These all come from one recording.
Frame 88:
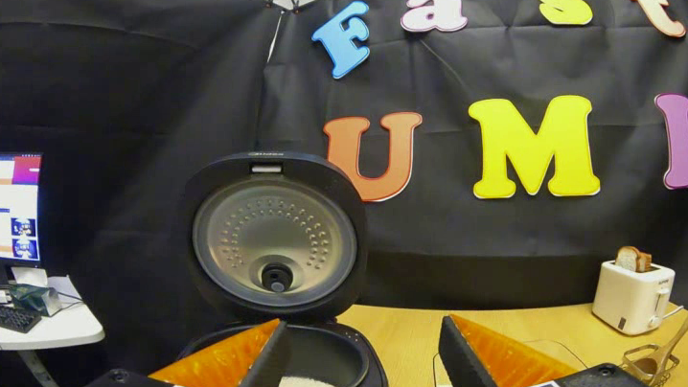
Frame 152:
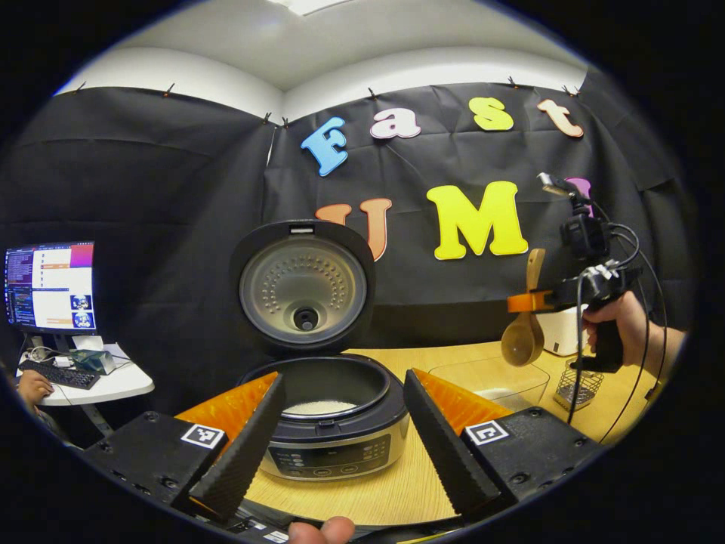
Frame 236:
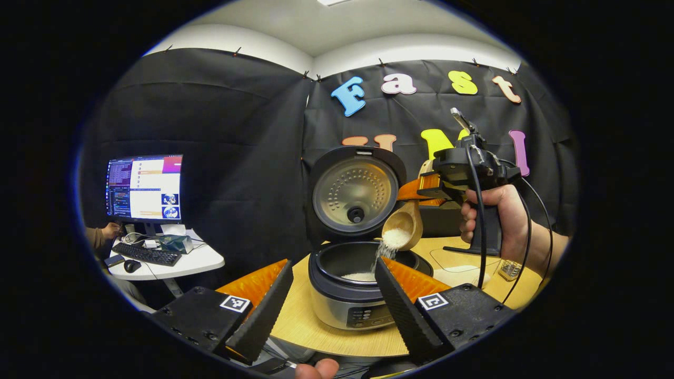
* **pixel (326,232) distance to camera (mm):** 367
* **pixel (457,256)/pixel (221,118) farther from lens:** pixel (221,118)
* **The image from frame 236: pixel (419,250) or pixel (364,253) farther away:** pixel (419,250)
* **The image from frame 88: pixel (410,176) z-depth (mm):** 792
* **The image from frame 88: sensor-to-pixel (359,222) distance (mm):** 320
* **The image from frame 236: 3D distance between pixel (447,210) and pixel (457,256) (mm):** 271
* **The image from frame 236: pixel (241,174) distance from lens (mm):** 789
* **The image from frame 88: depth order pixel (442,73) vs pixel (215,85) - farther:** pixel (215,85)
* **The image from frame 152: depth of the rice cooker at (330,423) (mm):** 182
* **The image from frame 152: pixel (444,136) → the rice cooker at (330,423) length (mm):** 977
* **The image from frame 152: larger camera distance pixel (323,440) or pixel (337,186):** pixel (337,186)
